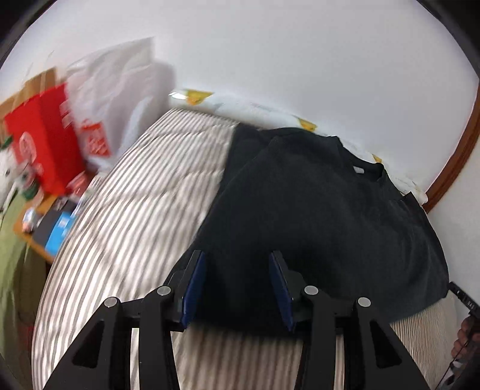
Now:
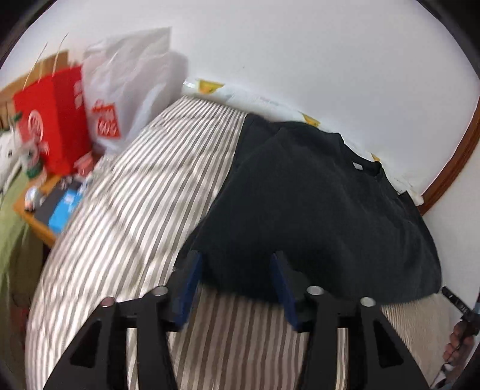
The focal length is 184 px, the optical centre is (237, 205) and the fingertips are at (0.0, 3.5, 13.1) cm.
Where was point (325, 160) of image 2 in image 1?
[322, 166]
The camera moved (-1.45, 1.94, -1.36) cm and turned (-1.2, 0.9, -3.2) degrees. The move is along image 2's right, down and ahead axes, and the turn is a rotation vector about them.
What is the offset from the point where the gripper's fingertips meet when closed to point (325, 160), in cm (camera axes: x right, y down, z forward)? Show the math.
Match in image 1: (322, 166)
Lens distortion: too large to triangulate
Depth ~ 28.9 cm
Right of the camera ~ 15.4 cm
Down from the camera ~ -8.0 cm
From the fingertips = (right, down, depth) - fingertips = (15.4, -8.0, 28.9) - (0.0, 3.5, 13.1) = (15.4, -11.5, 15.8) cm
Between the fingers? no
